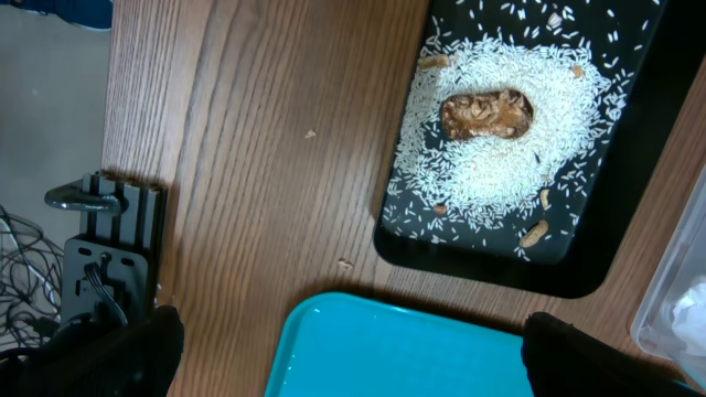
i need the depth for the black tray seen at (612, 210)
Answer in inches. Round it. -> Depth: 11in.
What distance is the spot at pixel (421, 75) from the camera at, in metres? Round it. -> Estimated at 0.27m.
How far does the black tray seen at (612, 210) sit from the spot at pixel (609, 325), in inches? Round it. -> That's roughly 5in.
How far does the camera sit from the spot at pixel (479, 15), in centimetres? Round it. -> Maybe 26cm.
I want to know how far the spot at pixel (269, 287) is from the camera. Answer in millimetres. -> Close to 327mm.
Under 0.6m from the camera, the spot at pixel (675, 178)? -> Yes
